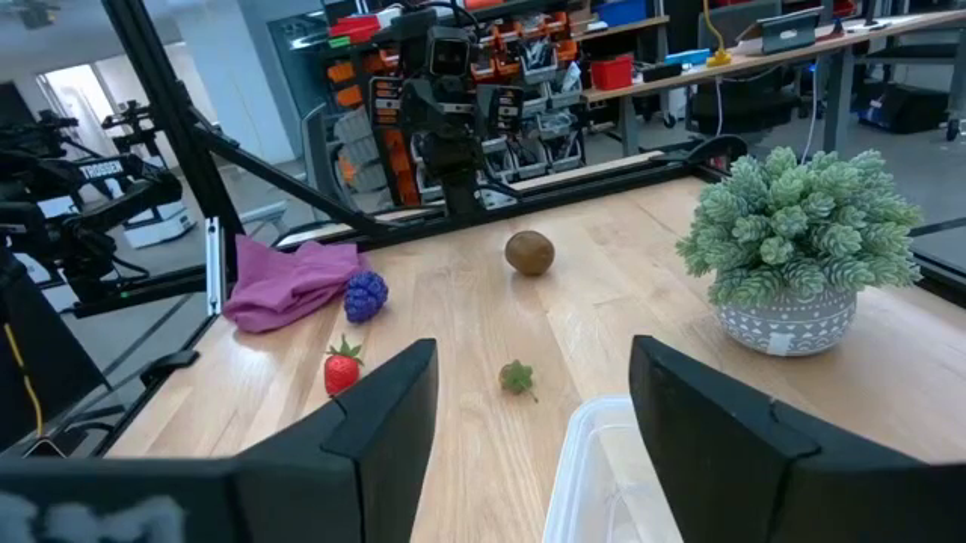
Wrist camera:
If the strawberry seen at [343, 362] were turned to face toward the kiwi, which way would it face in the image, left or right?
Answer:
right
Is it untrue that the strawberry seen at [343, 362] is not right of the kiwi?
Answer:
no
